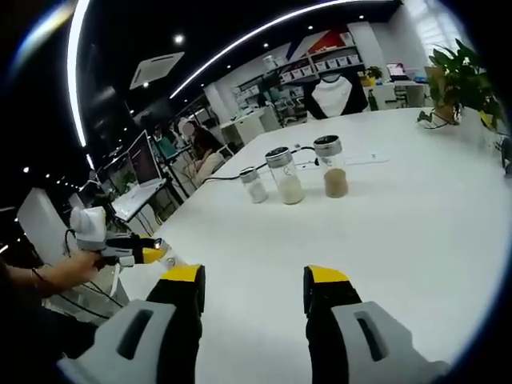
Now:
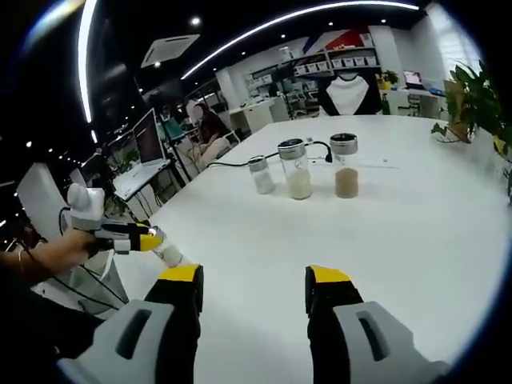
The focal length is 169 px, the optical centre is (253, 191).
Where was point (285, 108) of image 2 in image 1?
[274, 117]
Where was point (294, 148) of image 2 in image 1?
[280, 156]
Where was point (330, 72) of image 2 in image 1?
[315, 75]
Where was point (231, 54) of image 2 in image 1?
[217, 69]
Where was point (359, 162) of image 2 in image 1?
[346, 161]
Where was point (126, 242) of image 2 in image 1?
[130, 258]
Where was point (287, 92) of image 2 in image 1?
[275, 101]
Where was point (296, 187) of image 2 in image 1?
[287, 193]
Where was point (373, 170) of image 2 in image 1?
[361, 167]
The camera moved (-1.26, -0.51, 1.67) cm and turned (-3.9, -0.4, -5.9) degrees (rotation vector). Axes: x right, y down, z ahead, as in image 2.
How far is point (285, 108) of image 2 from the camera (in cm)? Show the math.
In image 1: (274, 117)
Lens distortion: too large to triangulate
Depth by eye ≈ 373.9 cm
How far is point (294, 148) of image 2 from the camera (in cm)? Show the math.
In image 1: (280, 156)
Lens distortion: small
With the camera's turn undone = (280, 156) rotated by (3.9, 0.4, 5.9) degrees = (286, 147)
Parallax in x = 286 - 294 = -8 px, too small to triangulate
Depth by eye ≈ 30.1 cm
